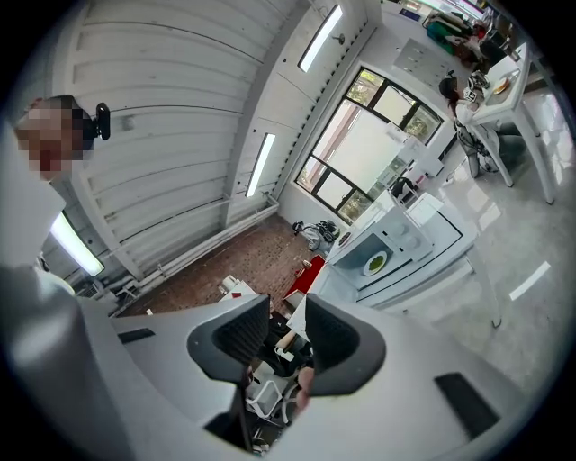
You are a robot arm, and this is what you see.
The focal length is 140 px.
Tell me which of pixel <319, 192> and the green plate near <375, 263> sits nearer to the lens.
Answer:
The green plate near <375, 263>.
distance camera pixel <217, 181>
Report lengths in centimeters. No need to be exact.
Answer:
211 cm.
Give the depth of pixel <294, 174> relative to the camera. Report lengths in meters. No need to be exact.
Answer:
3.76 m.
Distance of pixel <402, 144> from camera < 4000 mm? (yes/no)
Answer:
Yes.
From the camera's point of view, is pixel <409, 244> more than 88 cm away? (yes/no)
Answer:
No.
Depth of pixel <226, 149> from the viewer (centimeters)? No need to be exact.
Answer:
178 cm.
